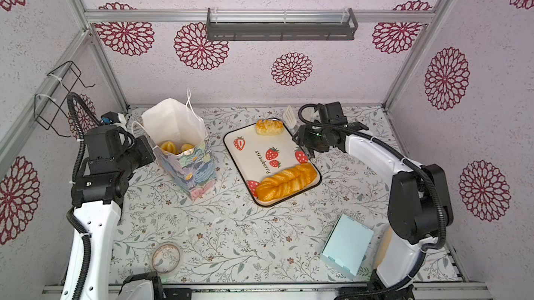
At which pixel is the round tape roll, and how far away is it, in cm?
(165, 257), 83.8 cm
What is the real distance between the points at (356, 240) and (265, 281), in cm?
29.7
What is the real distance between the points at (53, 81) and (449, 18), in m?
1.25
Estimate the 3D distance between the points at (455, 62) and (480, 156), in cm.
30.9
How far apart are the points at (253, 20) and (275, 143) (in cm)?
45.9
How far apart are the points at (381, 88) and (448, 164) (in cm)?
42.1
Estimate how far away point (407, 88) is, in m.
1.16
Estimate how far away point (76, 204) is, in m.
0.48
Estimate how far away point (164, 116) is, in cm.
92.3
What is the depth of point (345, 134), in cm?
67.4
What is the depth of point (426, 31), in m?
0.98
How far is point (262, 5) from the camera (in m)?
0.94
